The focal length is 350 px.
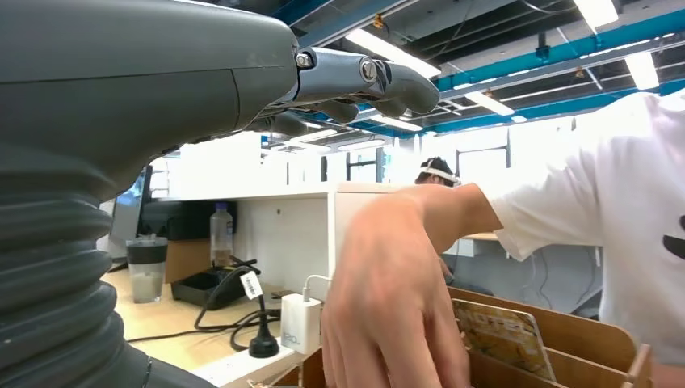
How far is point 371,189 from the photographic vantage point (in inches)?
20.73

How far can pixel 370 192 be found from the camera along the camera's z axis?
0.526m
